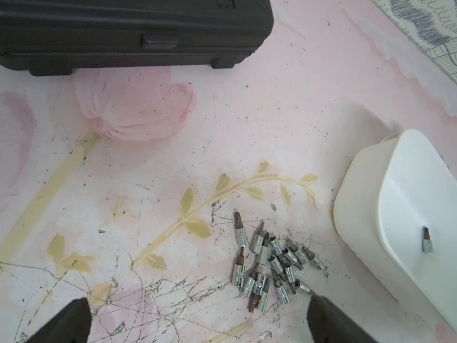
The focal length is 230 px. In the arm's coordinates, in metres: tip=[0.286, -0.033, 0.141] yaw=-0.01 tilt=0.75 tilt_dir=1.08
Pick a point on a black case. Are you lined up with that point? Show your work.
Black case: pixel (49, 26)
Spot straight below the gripper: (144, 265)
Offset right in the image ~ -0.075 m
Offset up in the image ~ 0.146 m
Image right, in the arm's axes = (cos(yaw), sin(yaw)) = (cos(-0.01), sin(-0.01)) = (1.000, -0.010)
Image up, in the arm's axes = (-sin(yaw), cos(yaw)) = (0.010, 1.000)
Move = offset right * image right + offset up * image up = -0.075 * (1.000, -0.010) + 0.146 * (0.010, 1.000) = (-0.074, 0.147) m
Goal = tip + move = (0.286, -0.033) + (-0.074, 0.147) = (0.212, 0.114) m
Distance to move = sqrt((-0.074)**2 + 0.147**2) = 0.165 m
Lined up (within 0.02 m)? 0.165 >= 0.02, so no
